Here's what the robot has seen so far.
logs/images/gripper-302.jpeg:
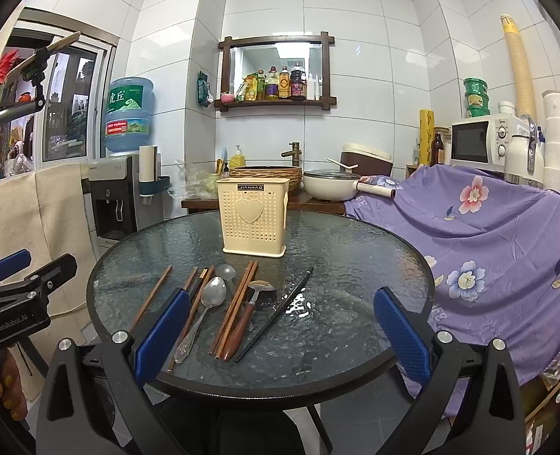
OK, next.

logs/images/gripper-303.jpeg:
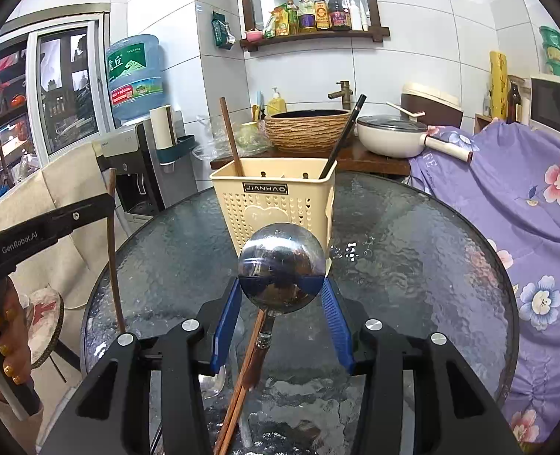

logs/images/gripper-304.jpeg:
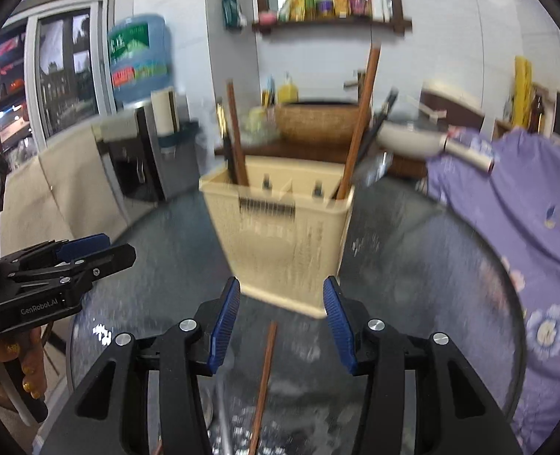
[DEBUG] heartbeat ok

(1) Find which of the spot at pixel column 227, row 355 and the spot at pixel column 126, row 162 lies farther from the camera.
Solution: the spot at pixel column 126, row 162
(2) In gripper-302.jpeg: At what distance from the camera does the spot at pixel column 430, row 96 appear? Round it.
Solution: approx. 44 inches
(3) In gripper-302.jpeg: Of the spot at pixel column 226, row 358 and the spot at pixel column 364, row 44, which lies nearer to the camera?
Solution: the spot at pixel column 226, row 358
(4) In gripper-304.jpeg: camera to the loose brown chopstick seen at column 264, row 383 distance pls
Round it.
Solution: approx. 8 inches
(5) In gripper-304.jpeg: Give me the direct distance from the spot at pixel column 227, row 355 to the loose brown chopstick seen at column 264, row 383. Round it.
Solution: approx. 2 inches
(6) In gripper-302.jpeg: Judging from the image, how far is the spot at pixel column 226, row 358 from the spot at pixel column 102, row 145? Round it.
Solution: approx. 53 inches
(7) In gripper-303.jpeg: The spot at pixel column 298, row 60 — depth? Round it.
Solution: approx. 38 inches
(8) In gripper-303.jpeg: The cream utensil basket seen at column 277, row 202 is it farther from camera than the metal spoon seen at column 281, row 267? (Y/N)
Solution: Y
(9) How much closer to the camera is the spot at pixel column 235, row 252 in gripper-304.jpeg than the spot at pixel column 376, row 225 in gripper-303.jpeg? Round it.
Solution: 6 inches
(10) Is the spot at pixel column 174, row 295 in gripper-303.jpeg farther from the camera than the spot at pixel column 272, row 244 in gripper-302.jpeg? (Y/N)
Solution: N
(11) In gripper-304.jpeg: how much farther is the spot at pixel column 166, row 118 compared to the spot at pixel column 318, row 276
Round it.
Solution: approx. 18 inches
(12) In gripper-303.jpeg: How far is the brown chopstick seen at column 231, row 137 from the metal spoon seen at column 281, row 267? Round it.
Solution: approx. 9 inches
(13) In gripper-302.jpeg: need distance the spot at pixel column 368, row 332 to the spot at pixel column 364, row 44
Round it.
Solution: approx. 67 inches
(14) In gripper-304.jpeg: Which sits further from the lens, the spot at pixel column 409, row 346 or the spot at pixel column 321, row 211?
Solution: the spot at pixel column 321, row 211
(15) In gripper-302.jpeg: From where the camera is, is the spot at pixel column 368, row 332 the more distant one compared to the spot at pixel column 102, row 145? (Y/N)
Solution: N
